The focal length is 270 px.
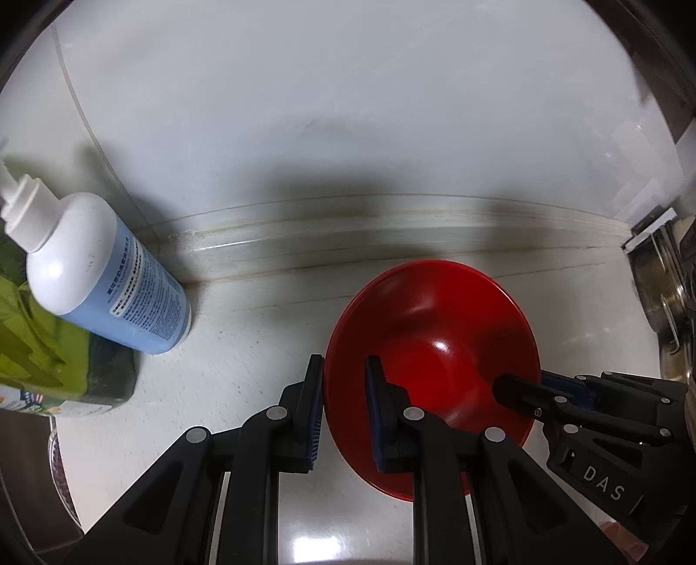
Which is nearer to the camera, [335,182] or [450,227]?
[335,182]

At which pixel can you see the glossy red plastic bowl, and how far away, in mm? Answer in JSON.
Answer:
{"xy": [435, 348], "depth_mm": 158}

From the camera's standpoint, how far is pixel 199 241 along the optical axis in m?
0.155

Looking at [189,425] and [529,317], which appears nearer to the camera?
[189,425]

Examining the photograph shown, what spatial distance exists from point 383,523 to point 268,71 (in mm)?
262

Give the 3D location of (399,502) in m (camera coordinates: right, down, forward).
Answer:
(0.038, 0.144, 0.142)

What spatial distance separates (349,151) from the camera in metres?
0.126

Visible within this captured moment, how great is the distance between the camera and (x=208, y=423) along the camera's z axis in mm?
150

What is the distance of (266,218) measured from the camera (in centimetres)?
16.1

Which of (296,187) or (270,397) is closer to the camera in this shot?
(296,187)

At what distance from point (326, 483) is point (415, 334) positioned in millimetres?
116

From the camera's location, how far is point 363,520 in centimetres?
13.4

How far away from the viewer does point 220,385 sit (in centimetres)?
16.2

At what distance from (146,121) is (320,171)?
3.82 inches

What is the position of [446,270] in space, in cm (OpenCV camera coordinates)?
(5.6, -1.3, 13.9)

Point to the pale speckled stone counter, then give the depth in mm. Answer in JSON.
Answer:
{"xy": [244, 374], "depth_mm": 168}

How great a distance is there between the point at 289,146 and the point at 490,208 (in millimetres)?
163

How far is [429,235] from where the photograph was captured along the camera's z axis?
0.193 meters

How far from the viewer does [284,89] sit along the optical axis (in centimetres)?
8.6
